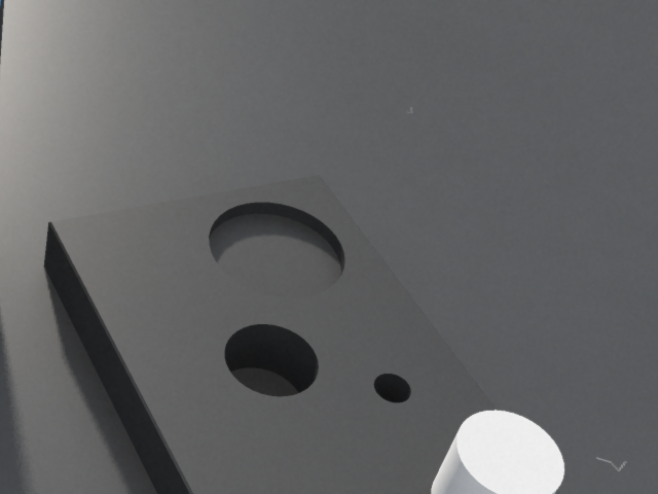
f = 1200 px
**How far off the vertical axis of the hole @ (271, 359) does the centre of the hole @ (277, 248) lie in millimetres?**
39 millimetres

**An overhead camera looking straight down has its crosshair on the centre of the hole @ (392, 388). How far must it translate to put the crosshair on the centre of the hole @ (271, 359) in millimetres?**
29 millimetres

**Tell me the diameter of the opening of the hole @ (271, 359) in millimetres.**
22 millimetres

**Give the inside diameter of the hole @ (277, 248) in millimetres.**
36 millimetres

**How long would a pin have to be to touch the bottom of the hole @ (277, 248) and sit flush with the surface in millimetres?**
4 millimetres

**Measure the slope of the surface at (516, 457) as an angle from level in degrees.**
0°

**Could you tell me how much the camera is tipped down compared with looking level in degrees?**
40°

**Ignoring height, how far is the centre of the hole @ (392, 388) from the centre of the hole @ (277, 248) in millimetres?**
50 millimetres

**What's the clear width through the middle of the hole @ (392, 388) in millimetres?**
9 millimetres

